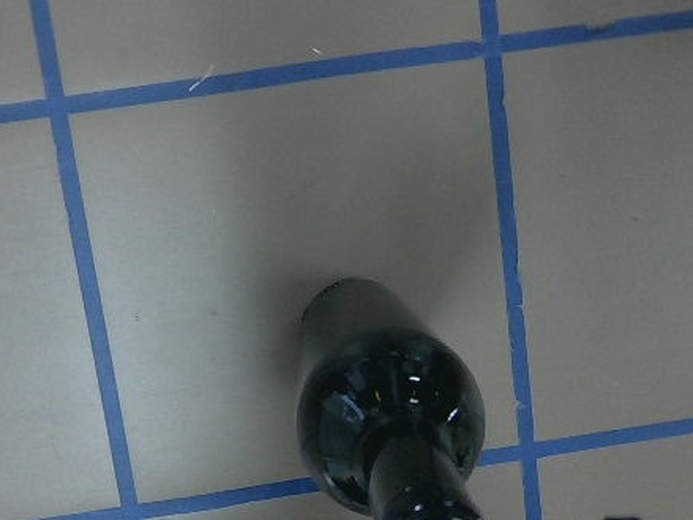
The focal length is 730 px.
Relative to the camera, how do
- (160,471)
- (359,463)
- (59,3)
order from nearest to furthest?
(359,463) → (59,3) → (160,471)

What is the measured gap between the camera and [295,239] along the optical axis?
0.41m

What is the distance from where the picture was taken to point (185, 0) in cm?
39.2

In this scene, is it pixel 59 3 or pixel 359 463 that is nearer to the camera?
pixel 359 463

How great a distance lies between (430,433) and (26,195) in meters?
0.28

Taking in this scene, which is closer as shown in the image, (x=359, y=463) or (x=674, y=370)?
(x=359, y=463)

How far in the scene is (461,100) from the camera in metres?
0.41

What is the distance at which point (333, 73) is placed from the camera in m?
0.40

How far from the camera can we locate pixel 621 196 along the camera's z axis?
424 millimetres

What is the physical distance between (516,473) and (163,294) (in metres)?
0.24

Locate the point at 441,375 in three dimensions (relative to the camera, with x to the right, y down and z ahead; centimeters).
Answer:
(3.4, 4.2, 26.7)

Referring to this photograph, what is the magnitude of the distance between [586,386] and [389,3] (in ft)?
0.82

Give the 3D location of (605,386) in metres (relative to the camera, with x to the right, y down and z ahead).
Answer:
(0.155, 0.076, 0.440)

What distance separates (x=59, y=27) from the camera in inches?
15.29

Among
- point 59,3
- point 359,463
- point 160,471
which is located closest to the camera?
point 359,463

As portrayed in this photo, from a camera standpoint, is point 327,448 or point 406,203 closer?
point 327,448

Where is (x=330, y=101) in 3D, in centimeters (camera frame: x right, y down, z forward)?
(-0.9, -8.7, 40.5)

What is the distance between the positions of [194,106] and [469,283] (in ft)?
0.60

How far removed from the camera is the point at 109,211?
0.40 m

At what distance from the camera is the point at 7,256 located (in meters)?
0.40

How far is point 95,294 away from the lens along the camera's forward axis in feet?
1.34

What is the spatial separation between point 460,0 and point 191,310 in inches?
8.95

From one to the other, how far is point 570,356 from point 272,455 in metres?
0.19
